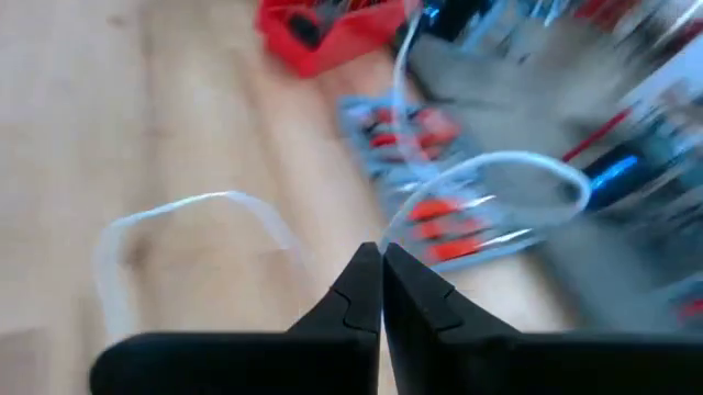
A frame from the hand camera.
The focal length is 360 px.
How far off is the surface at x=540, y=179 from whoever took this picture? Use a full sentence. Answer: From the lens, the surface at x=540, y=179 is about 246.1 centimetres away.
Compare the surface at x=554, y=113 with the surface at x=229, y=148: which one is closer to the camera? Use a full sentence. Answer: Weighing the surface at x=554, y=113 against the surface at x=229, y=148 for camera distance, the nearer is the surface at x=229, y=148.
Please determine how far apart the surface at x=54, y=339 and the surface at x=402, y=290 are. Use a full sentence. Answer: The 3D distance between the surface at x=54, y=339 and the surface at x=402, y=290 comes to 23.8 centimetres.
